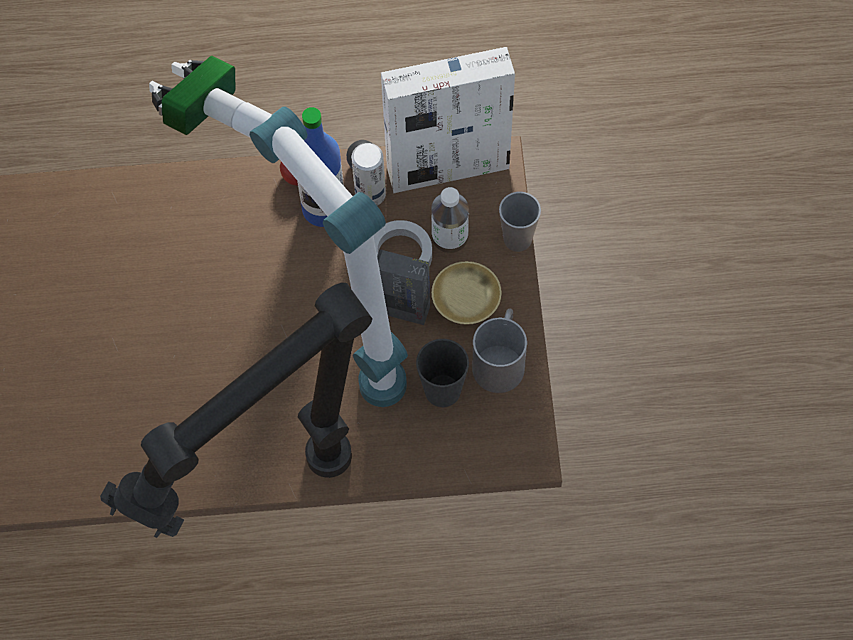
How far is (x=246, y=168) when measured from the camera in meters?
3.089

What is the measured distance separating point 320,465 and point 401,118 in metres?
0.573

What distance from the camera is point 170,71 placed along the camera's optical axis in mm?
4009

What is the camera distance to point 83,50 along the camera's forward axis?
403.6 centimetres

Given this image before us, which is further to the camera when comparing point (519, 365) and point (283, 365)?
point (519, 365)

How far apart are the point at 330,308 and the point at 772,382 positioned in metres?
1.518

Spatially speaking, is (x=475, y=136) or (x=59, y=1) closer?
(x=475, y=136)

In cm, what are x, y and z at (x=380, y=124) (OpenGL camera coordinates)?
(-10.2, 43.6, -394.2)

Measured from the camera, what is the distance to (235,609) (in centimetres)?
347.5

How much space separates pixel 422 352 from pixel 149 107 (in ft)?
4.630

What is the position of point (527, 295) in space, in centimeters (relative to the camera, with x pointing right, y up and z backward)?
(17.0, 4.1, -297.7)

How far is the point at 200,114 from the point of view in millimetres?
2692

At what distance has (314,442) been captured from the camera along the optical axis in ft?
9.063

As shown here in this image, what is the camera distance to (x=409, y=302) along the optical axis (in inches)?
113.84

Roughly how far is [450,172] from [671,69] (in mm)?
1125

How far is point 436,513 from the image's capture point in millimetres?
3553

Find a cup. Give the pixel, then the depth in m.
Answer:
[519, 220], 3.010 m

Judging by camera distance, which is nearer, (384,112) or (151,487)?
(151,487)

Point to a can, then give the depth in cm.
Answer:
(369, 172), 294.0 cm
